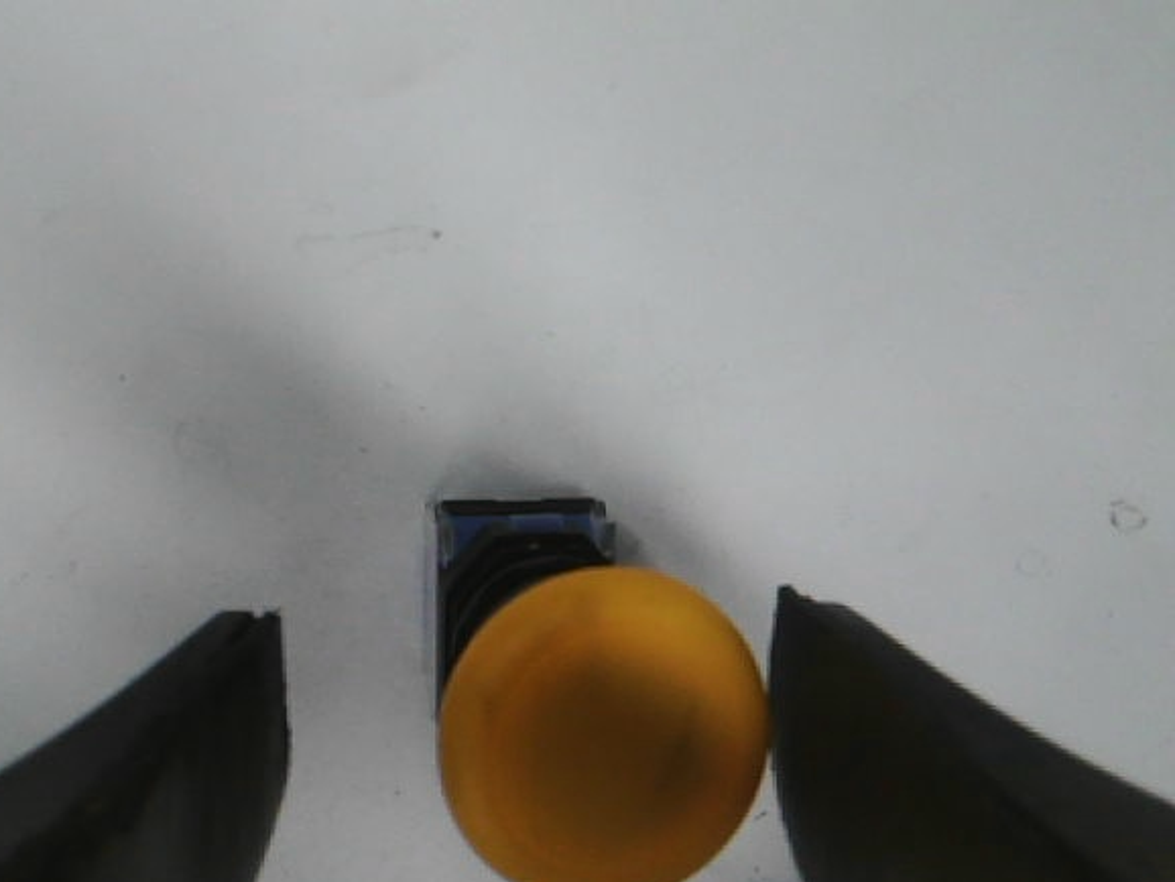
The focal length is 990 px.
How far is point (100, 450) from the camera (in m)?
0.17
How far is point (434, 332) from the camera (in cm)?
17.8
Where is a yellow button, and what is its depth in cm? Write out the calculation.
Pixel: (602, 720)
Opposite edges: (440, 735), (767, 735)
Span in the image = 767 - 440 = 327 px
Real span ≈ 3.8 cm
Depth = focal length * real span / span in the image = 990 * 3.8 / 327 = 11.5 cm
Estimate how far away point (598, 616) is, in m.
0.11
